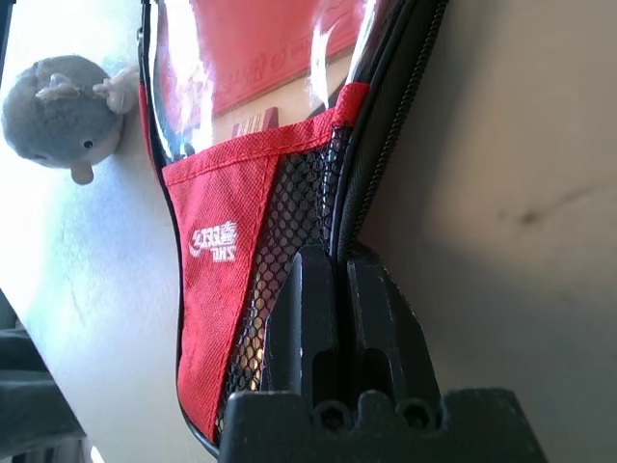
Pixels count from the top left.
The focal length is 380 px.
In the real scene, the surface at x=273, y=333 and the surface at x=344, y=177 are separated by 5.0 centimeters, point to point.
The estimated depth of the surface at x=43, y=107 from the camera is 25.3 centimeters.
Of the surface at x=460, y=308 and the surface at x=314, y=95, the one sitting further away is the surface at x=314, y=95.
Looking at the surface at x=344, y=177 and the surface at x=330, y=338, the camera sits closer to the surface at x=330, y=338.
The surface at x=273, y=333 appears at a camera distance of 8.8 centimeters.
The scene depth at the surface at x=316, y=165 is 12.7 centimeters.
The estimated distance from the surface at x=460, y=308 to the surface at x=43, y=107 is 28.3 centimeters.
